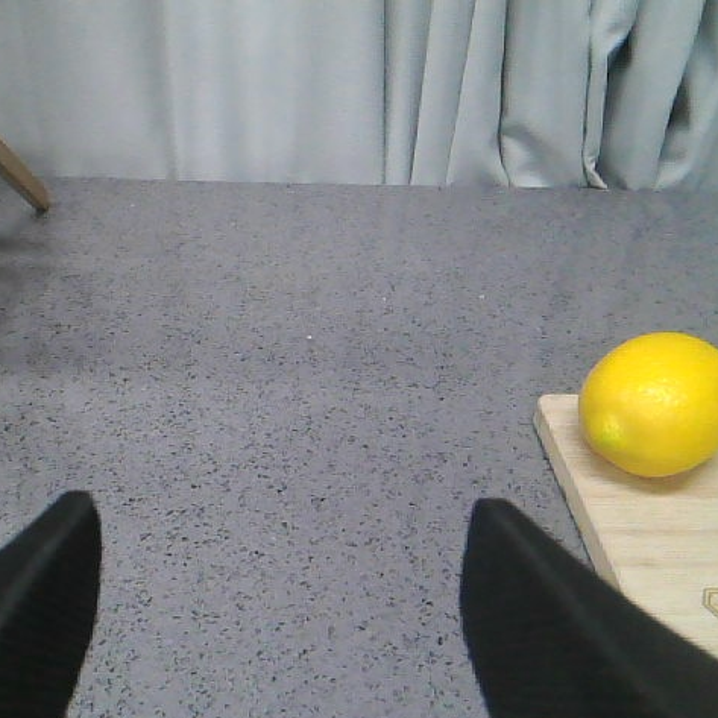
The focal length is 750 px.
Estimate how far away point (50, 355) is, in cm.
47.7
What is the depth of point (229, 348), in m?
0.488
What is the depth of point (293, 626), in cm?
32.5
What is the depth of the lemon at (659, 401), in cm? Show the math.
Physical size ≈ 6.4 cm
Endpoints: (638, 338), (682, 470)
Size in pixels = sqrt((682 - 638)^2 + (470 - 338)^2) = 139 px
Depth = focal length * physical size / size in pixels = 750 * 6.4 / 139 = 34.5 cm
